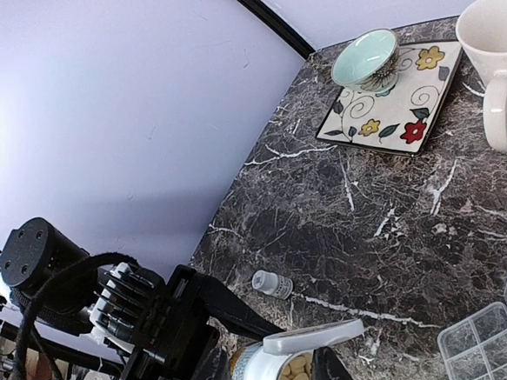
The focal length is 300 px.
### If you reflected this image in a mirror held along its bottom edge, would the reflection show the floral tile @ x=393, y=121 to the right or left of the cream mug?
left

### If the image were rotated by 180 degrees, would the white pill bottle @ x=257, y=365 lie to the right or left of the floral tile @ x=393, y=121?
right

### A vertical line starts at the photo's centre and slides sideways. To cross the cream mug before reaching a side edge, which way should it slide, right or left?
right

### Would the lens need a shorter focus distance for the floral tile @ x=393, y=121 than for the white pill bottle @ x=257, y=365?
no

